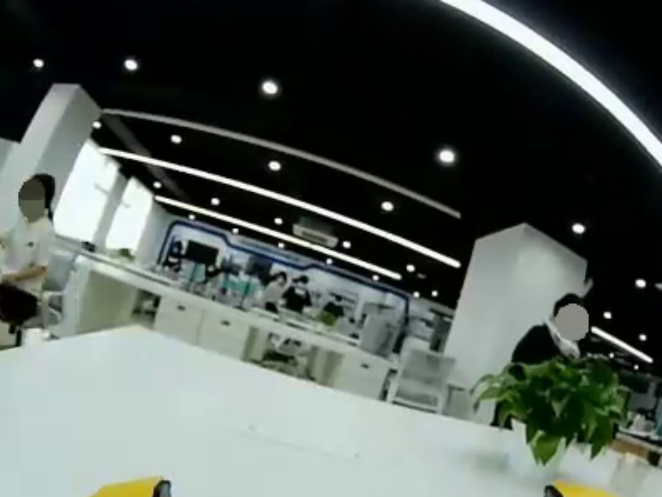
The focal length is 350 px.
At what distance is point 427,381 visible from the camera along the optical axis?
2.76 metres

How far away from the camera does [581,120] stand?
1914mm

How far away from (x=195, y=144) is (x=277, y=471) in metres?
4.65

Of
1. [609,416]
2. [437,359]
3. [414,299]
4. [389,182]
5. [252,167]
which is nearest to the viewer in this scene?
[609,416]

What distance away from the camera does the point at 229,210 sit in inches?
225.48

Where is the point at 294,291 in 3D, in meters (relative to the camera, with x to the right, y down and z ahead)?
(-0.554, 0.635, 5.270)

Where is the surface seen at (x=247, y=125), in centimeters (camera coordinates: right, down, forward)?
(-92.1, -137.6, 365.8)

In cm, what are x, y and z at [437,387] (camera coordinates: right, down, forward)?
(91.5, 117.7, 274.1)

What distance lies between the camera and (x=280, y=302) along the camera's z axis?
206.35 inches

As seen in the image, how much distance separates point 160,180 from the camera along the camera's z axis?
5586 millimetres

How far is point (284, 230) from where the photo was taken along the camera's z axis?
553.9cm

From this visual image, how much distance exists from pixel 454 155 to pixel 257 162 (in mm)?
2591

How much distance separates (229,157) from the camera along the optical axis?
4.57 m

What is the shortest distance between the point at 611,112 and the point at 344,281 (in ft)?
14.89

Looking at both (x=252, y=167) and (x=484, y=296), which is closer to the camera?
(x=484, y=296)

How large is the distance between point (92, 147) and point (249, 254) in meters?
3.19

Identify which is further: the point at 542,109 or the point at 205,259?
the point at 205,259

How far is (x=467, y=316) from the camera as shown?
350.2 cm

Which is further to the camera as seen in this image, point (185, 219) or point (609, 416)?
point (185, 219)

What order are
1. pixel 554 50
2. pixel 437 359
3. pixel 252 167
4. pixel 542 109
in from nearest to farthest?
pixel 554 50, pixel 542 109, pixel 437 359, pixel 252 167

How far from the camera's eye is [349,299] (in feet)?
17.50

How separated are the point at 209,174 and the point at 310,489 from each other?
5.17 meters

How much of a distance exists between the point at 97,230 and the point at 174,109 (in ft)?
9.88
